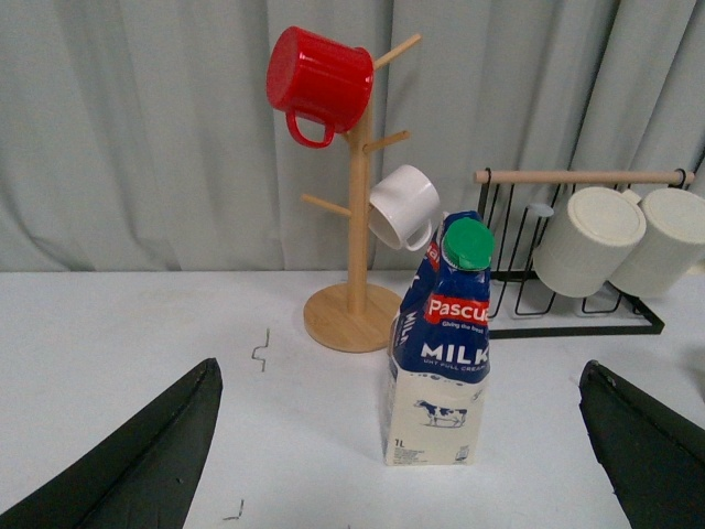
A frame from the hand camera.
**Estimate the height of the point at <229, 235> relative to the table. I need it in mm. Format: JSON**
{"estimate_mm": 65}

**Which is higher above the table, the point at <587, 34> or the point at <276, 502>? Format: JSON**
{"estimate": "point at <587, 34>"}

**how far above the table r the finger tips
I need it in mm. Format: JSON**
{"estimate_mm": 255}

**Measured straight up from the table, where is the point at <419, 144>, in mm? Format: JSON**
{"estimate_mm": 188}

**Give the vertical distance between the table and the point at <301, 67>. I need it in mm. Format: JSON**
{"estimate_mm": 283}

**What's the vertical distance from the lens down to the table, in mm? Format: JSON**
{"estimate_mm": 326}

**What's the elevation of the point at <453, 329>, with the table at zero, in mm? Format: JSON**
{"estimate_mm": 155}

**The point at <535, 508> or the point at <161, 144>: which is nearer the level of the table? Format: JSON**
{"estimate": "point at <535, 508>"}

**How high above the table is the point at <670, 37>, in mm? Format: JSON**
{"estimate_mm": 301}

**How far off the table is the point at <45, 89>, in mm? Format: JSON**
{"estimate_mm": 247}

